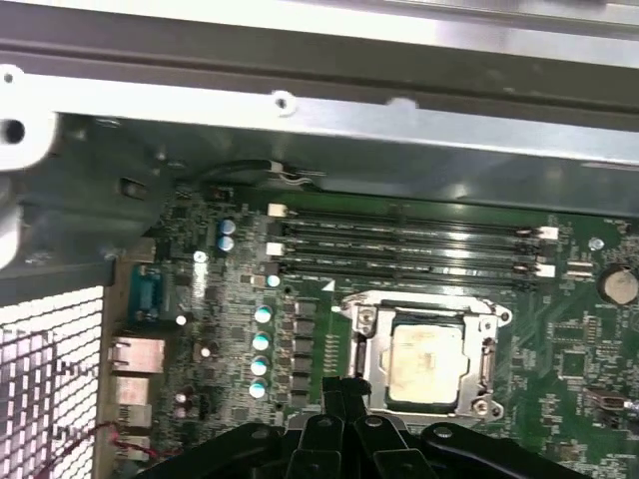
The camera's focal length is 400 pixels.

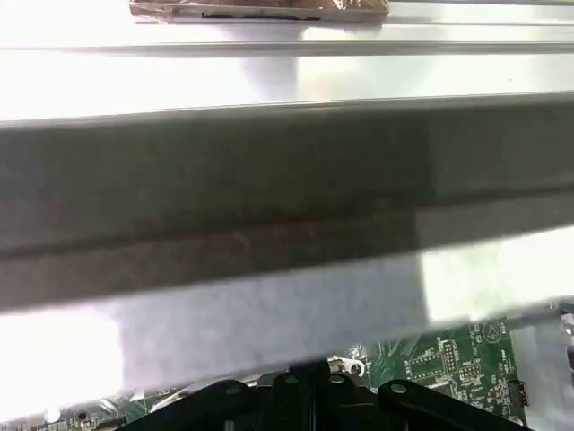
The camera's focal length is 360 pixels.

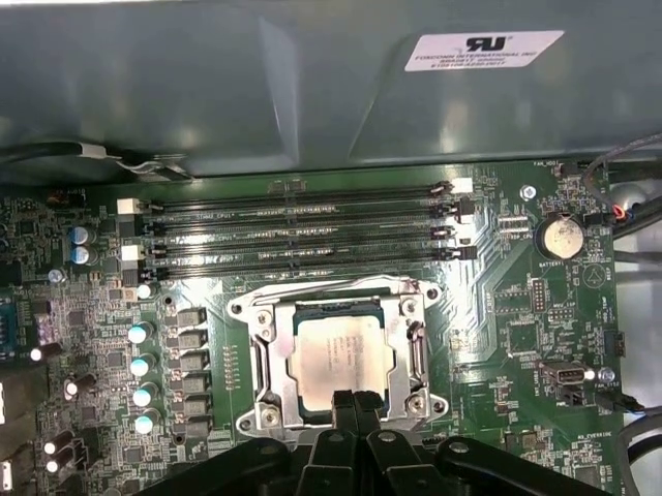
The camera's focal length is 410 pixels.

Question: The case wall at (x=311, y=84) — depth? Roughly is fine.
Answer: 10 centimetres

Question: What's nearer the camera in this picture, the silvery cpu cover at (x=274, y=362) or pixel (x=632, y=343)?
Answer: the silvery cpu cover at (x=274, y=362)

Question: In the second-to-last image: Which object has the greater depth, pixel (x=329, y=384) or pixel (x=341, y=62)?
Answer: pixel (x=341, y=62)

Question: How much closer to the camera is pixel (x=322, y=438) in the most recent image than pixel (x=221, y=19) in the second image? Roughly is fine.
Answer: 10 centimetres

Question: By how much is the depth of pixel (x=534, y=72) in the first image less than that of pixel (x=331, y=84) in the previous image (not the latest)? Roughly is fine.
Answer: 15 centimetres

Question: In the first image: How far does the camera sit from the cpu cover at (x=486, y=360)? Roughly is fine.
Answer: 22 centimetres

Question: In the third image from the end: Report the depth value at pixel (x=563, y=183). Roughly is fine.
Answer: 16 centimetres

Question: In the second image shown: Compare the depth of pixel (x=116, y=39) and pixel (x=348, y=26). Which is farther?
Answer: pixel (x=348, y=26)

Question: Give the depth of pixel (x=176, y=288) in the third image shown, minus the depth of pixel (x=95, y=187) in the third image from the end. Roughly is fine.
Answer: 8 centimetres

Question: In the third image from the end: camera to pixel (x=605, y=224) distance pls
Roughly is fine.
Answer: 23 centimetres

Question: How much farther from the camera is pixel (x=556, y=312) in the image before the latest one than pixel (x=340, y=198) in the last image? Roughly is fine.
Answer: 3 centimetres

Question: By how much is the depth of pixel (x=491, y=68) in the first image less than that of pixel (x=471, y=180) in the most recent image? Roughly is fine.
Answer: 11 centimetres

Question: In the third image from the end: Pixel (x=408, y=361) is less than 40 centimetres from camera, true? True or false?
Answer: true

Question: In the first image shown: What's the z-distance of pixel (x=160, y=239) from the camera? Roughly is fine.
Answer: 22 centimetres

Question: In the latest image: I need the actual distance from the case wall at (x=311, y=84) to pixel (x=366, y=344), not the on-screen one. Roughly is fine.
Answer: 12 centimetres

